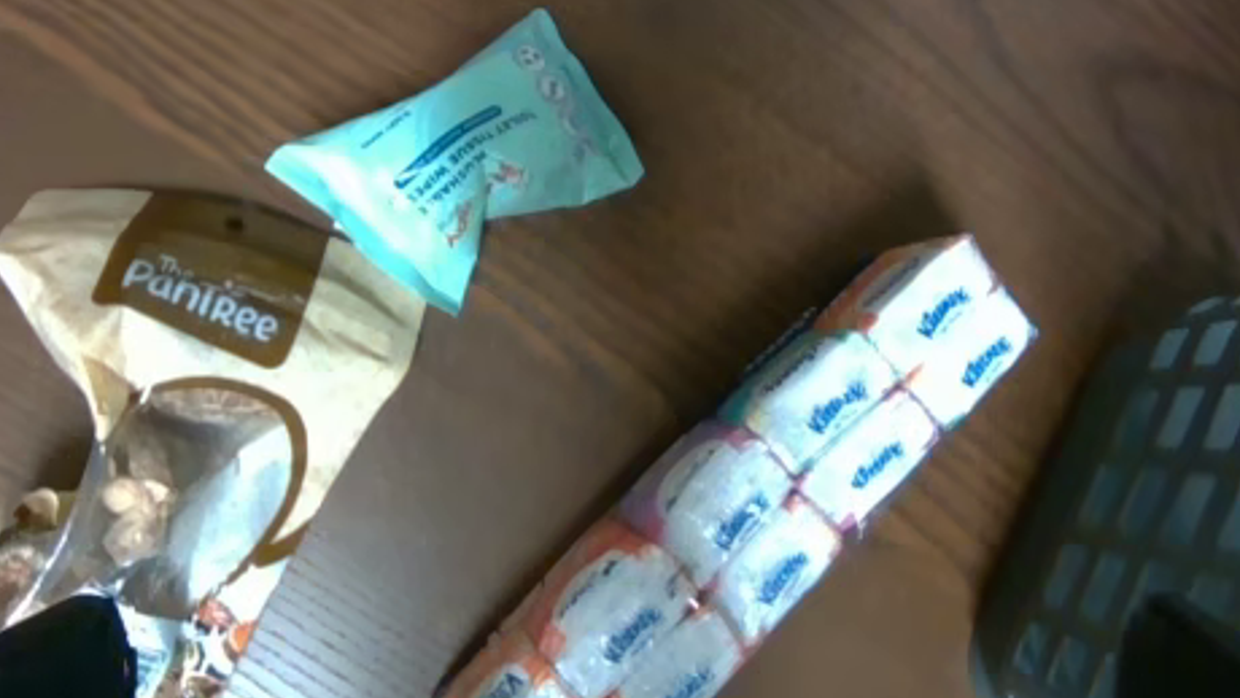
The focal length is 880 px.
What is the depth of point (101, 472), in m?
0.296
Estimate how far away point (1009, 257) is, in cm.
40.5
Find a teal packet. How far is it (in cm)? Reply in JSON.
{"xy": [505, 146], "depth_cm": 32.6}
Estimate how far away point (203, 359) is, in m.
0.306
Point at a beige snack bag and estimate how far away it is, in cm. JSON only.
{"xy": [225, 324], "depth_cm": 31.1}
